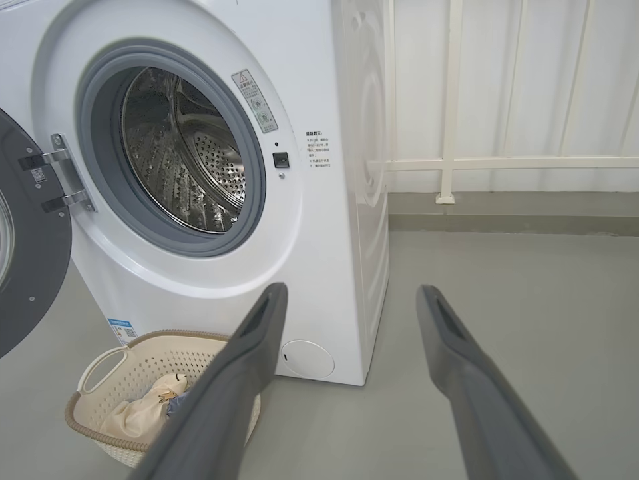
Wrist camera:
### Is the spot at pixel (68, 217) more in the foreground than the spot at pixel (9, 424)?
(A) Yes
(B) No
A

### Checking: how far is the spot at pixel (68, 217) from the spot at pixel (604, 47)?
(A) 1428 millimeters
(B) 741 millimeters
A

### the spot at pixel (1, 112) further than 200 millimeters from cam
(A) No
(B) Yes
B

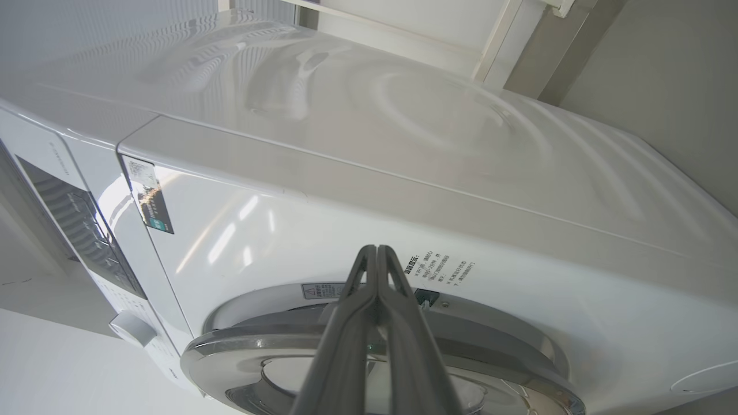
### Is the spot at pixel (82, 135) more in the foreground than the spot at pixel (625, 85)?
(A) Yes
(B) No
A

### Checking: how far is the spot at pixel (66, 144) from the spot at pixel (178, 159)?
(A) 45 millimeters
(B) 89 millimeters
B

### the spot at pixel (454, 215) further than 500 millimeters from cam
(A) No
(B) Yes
A

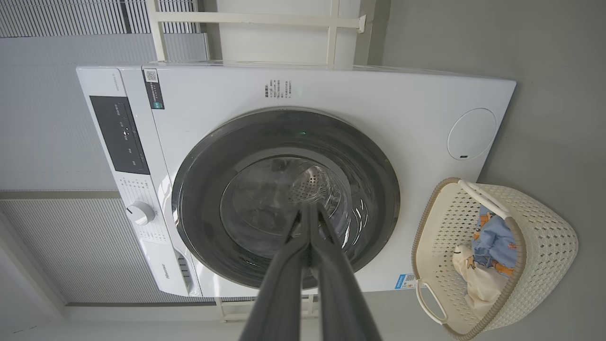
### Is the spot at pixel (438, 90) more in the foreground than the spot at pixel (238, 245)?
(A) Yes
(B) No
A

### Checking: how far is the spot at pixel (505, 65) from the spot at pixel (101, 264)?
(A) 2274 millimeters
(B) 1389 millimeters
A

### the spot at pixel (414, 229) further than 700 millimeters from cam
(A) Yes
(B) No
B

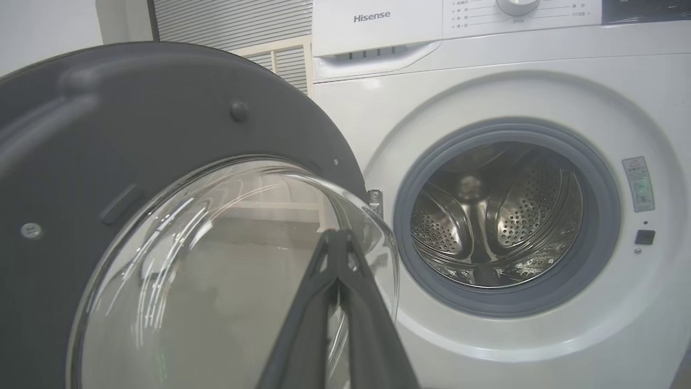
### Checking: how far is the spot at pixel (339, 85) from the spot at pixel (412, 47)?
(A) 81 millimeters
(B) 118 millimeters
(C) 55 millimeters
B

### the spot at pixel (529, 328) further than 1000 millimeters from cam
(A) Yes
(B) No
B

